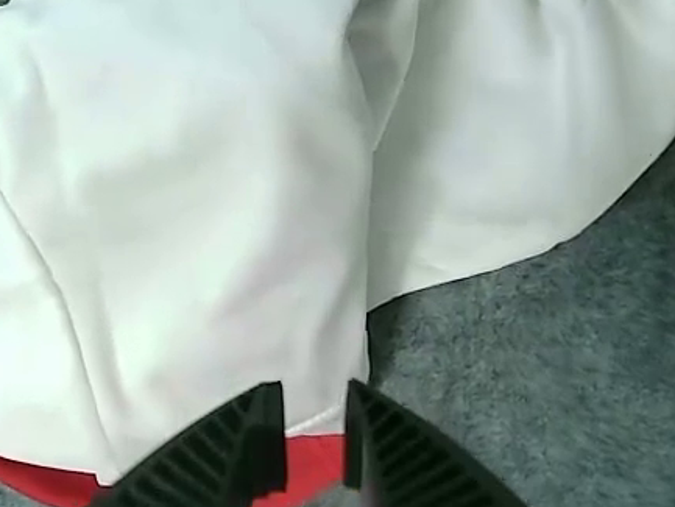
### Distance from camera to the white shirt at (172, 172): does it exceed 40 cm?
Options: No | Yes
No

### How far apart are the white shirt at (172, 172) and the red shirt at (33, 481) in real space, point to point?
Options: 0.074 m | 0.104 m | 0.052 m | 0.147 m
0.147 m

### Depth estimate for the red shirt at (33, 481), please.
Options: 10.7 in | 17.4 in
10.7 in

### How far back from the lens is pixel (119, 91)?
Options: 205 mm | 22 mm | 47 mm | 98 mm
205 mm

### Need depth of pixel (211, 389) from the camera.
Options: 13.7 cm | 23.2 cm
23.2 cm

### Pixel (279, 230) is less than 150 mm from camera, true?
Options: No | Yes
No

